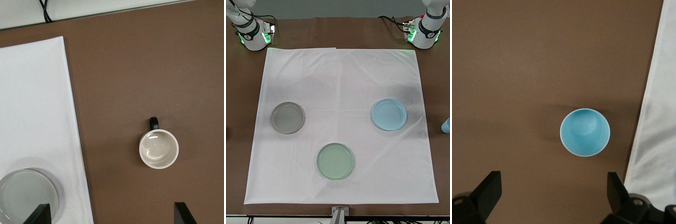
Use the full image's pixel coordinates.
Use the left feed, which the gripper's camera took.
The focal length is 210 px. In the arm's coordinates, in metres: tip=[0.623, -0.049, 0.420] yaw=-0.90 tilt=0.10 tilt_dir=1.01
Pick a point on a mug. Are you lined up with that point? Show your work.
Mug: at (158, 148)
Going straight down, the gripper lands at: (126, 147)
Error right in the picture: about 0.089 m
Error up in the picture: about -0.003 m
Picture right, in the arm's axes = (cos(yaw), sin(yaw)) = (cos(-0.90), sin(-0.90)) = (0.622, -0.783)
Picture up, in the arm's axes = (-sin(yaw), cos(yaw)) = (0.783, 0.622)
Move = error right * picture right + error up * picture up = 0.089 * (0.622, -0.783) + (-0.003) * (0.783, 0.622) = (0.053, -0.072) m
New position = tip + move = (0.623, -0.049) + (0.053, -0.072) = (0.676, -0.121) m
Distance to move = sqrt(0.053^2 + (-0.072)^2) = 0.089 m
Lined up (within 0.02 m)? 0.089 >= 0.02, so no
